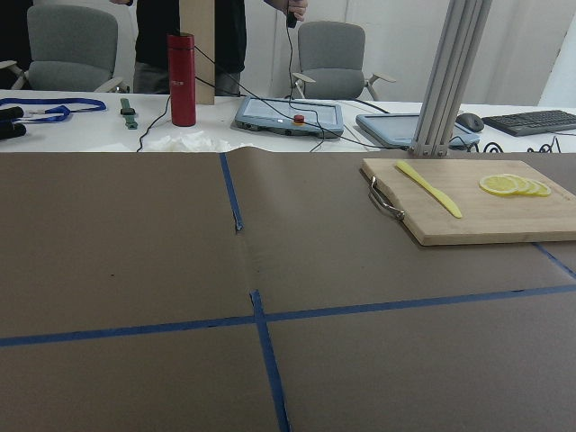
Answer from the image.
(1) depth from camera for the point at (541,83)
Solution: about 232.3 centimetres
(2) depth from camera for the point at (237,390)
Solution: about 34.0 centimetres
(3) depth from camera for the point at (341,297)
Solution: about 44.7 centimetres
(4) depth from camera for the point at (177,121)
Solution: about 109.8 centimetres
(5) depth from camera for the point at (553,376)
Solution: about 38.3 centimetres
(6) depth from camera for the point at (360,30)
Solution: about 241.2 centimetres
